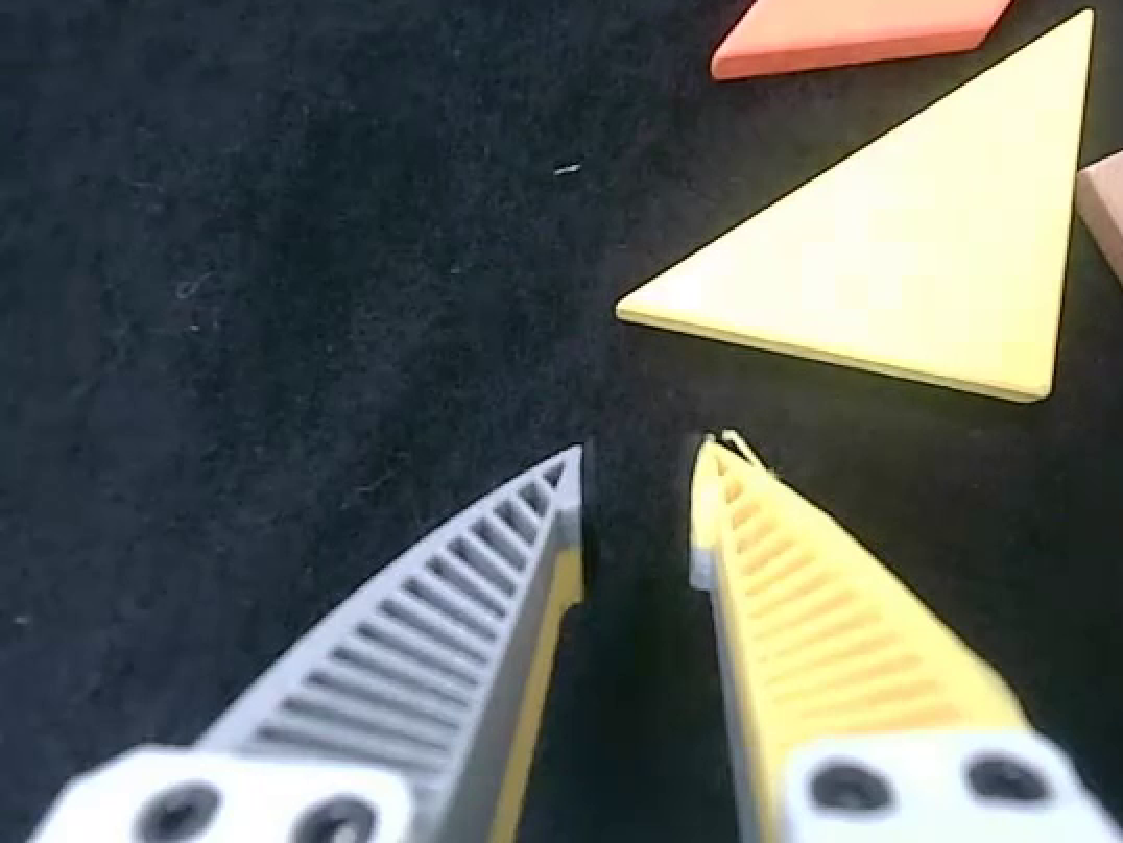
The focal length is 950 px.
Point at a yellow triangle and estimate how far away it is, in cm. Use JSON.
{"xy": [921, 251], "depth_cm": 14.6}
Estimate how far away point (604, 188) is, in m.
0.153
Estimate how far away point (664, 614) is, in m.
0.138
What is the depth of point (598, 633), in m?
0.137
